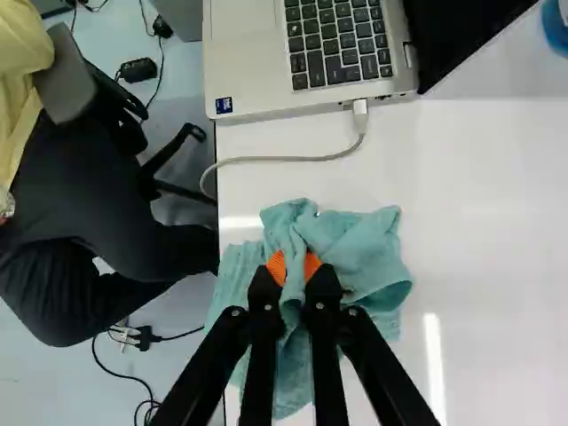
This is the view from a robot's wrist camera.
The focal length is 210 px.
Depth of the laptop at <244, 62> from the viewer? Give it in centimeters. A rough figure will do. 23 cm.
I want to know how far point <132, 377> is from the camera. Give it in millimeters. 1004 mm.
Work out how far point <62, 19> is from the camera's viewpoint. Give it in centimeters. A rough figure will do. 125 cm.
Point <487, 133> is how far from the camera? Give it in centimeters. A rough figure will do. 21 cm.
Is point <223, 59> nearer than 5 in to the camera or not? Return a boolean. False
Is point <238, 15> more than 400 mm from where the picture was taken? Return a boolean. False
